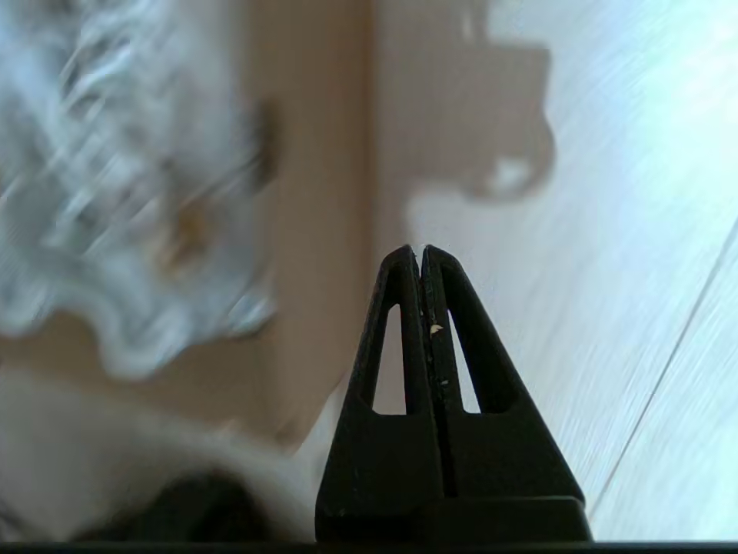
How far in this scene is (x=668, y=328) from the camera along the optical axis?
253mm

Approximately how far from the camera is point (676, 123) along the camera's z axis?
0.20 m

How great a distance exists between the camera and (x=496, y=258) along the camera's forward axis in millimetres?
264

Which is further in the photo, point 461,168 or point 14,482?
point 14,482

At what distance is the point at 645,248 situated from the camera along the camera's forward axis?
23.5cm

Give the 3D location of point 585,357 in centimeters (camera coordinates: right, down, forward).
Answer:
(12.3, 4.6, 27.9)

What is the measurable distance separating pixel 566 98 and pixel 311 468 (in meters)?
0.36

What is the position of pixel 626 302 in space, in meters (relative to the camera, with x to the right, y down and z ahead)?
(0.133, 0.013, 0.253)

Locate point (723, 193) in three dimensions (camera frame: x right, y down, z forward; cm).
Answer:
(15.4, -3.6, 21.0)

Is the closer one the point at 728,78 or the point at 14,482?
the point at 728,78

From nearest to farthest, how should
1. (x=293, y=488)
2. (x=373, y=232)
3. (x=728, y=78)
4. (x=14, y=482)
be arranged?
1. (x=728, y=78)
2. (x=373, y=232)
3. (x=293, y=488)
4. (x=14, y=482)

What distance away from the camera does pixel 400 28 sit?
21.9cm

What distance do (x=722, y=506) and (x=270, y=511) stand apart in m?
0.39

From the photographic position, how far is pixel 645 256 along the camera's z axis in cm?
23.7

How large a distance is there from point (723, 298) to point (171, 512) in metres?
0.47

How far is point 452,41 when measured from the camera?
216 millimetres

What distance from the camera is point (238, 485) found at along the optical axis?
49.4cm

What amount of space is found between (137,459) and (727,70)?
23.40 inches

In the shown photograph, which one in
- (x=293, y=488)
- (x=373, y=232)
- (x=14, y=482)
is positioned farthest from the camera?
(x=14, y=482)

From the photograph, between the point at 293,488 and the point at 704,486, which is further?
the point at 293,488

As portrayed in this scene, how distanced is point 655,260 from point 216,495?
444mm

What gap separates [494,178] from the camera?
242 mm
